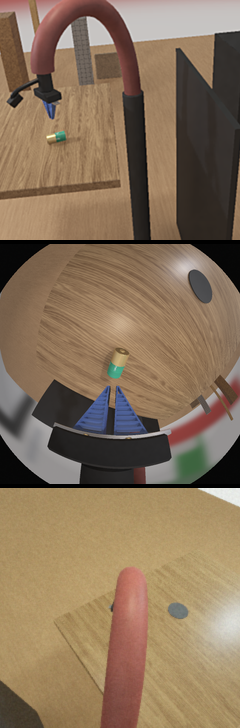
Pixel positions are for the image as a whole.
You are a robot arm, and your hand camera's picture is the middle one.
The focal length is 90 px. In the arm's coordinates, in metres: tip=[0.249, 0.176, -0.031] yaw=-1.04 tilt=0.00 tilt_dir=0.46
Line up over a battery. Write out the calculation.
Battery: at (118, 362)
Spot straight below the gripper: (115, 365)
Error right in the picture ≈ 0.005 m
Error up in the picture ≈ 0.008 m
Picture right, in the arm's axes = (cos(yaw), sin(yaw)) = (cos(-1.04), sin(-1.04)) = (0.506, -0.862)
Picture up, in the arm's axes = (-sin(yaw), cos(yaw)) = (0.862, 0.506)
Move = error right * picture right + error up * picture up = 0.005 * (0.506, -0.862) + 0.008 * (0.862, 0.506) = (0.009, 0.000) m
New position = tip + move = (0.249, 0.176) + (0.009, 0.000) = (0.258, 0.176) m
Distance to move = sqrt(0.009^2 + 0.000^2) = 0.009 m
Lined up to begin with (within 0.02 m)? 0.009 < 0.02, so yes
